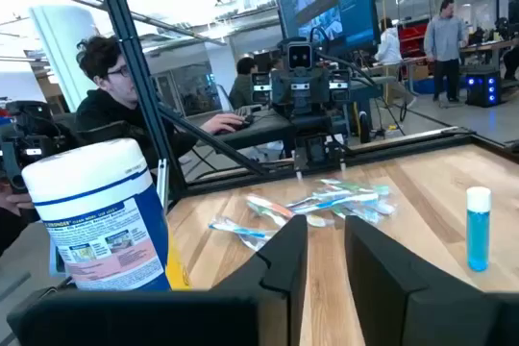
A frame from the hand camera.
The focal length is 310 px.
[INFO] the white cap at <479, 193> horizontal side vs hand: right
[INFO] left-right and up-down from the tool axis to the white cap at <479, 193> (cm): right by 17.9, down by 7.7
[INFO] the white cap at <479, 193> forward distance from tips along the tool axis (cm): 20.0
